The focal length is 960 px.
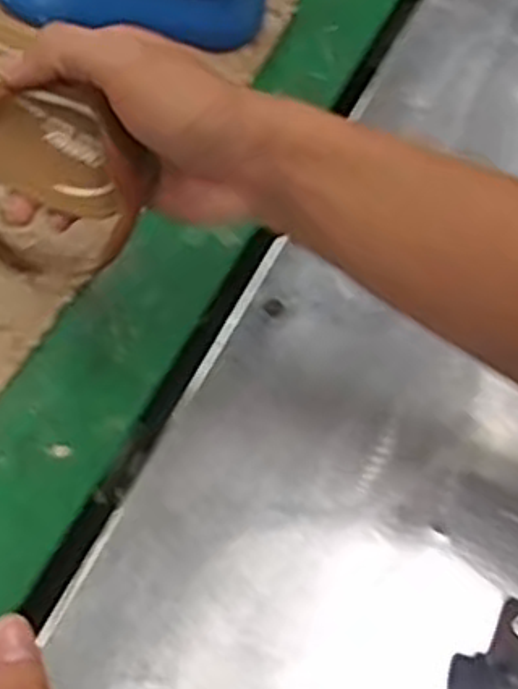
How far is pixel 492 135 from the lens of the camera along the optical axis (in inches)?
25.50

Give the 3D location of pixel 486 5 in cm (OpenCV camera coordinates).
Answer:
(16.2, -24.5, 69.9)

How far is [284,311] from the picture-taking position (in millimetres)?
551

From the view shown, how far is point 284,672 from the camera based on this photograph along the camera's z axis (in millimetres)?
446

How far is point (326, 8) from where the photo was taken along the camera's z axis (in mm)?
701

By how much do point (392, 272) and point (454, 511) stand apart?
0.14m

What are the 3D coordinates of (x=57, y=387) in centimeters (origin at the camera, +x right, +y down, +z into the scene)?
(-10.9, 2.3, 51.2)

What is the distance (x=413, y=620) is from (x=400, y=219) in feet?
0.60

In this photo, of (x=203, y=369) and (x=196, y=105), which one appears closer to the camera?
(x=196, y=105)

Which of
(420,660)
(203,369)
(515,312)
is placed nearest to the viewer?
(515,312)

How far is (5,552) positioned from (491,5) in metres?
0.51

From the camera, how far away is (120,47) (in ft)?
1.27

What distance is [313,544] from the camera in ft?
1.57

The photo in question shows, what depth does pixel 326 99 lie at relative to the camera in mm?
648

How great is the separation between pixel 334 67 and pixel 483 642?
0.39m

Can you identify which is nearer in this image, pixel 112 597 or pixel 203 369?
pixel 112 597

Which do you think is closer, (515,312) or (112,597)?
(515,312)

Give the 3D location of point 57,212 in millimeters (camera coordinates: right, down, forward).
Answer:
(-95, -62, 441)

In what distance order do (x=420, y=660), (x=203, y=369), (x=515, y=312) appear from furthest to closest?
(x=203, y=369)
(x=420, y=660)
(x=515, y=312)

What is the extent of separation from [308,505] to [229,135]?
191 mm

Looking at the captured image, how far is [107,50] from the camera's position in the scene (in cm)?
38.7

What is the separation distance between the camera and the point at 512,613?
0.46 meters

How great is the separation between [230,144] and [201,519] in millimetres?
186
